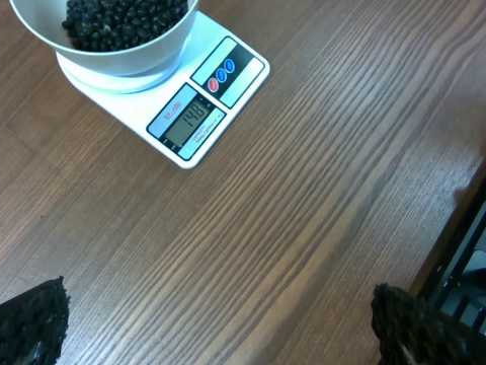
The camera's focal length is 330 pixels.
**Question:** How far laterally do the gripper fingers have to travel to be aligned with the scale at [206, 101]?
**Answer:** left 23mm

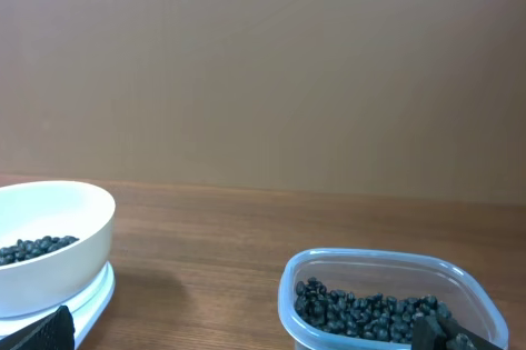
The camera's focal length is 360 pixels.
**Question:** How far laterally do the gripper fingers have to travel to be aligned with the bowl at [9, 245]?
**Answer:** left 258mm

